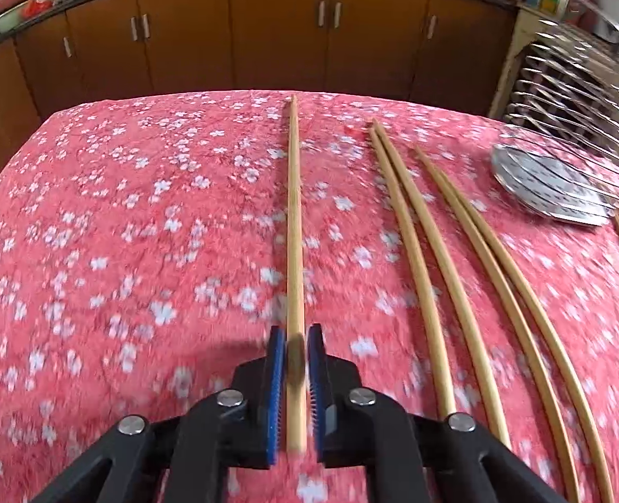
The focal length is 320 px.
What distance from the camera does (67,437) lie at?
91 mm

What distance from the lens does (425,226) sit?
0.174 meters

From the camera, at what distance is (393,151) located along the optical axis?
0.704ft

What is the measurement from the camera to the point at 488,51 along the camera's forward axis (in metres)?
1.018

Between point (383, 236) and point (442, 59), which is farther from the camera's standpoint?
point (442, 59)

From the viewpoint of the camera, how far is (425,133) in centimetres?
24.6

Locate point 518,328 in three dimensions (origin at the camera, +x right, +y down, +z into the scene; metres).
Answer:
(0.108, 0.039, 0.137)

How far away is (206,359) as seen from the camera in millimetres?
124

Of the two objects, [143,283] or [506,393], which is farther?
[143,283]

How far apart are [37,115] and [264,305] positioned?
1893 mm

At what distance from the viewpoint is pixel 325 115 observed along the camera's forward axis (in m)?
0.248

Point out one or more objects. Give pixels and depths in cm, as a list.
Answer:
- red flowered tablecloth (90, 255): 15.0 cm
- wooden chopstick (294, 229): 16.7 cm

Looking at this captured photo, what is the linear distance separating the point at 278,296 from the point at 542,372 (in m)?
0.138

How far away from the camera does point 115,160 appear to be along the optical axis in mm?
201

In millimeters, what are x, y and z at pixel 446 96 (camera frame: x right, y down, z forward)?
(623, -697, 1231)

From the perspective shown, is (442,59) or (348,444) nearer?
(348,444)

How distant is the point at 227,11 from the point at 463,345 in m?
1.291

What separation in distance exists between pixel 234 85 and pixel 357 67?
1.703 feet
